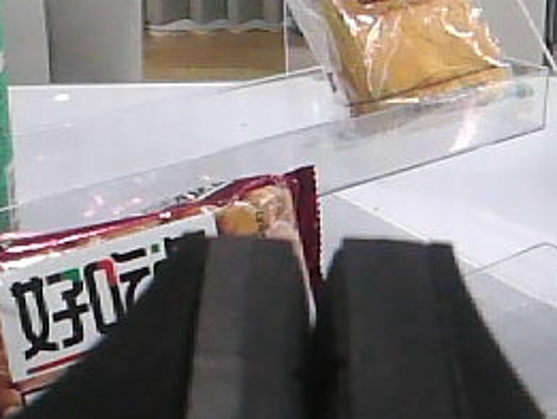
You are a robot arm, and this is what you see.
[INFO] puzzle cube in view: N.
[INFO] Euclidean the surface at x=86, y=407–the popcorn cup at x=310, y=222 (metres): No popcorn cup visible.
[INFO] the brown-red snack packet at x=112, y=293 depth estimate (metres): 0.356
